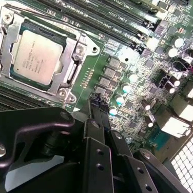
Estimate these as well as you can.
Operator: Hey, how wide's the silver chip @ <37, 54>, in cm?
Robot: The width across the silver chip @ <37, 54> works out to 3.9 centimeters.
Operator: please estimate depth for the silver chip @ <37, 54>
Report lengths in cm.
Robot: The camera sees the silver chip @ <37, 54> at a depth of 18.9 centimeters.
